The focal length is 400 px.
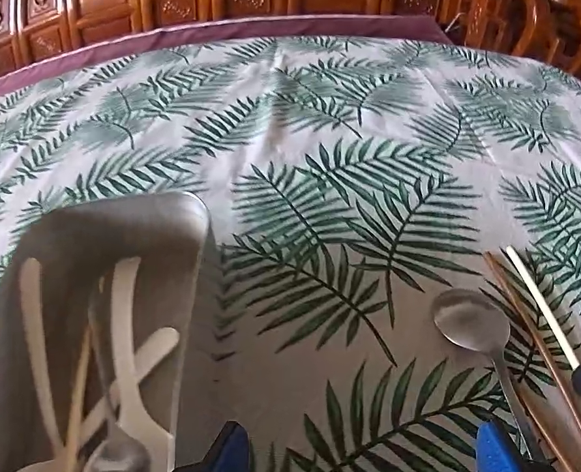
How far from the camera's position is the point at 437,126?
0.36 m

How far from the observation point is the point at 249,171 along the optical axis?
0.31 m

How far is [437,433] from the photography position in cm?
16.4

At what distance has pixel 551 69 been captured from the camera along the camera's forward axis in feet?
1.73

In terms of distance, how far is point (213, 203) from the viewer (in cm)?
28.5

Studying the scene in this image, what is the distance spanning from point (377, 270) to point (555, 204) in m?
0.18

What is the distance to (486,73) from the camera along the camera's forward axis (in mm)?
480

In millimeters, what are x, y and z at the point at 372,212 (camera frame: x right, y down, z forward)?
(56, -17, 272)

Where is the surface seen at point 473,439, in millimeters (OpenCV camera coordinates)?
(87, 96, 160)

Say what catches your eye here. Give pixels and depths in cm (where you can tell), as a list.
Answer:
- pale chopstick (548, 311): 20.4 cm
- metal spoon (473, 324): 20.5 cm
- brown chopstick (540, 345): 19.0 cm
- grey tray (190, 269)

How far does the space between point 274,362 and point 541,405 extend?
0.15 metres

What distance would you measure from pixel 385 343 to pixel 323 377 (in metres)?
0.04

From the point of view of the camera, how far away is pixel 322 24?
37.61 inches

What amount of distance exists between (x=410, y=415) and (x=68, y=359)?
7.46 inches

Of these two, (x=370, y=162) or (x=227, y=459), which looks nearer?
(x=227, y=459)

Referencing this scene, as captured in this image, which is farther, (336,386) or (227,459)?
(336,386)

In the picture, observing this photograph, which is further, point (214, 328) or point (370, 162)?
point (370, 162)

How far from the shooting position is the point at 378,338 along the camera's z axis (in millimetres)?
204
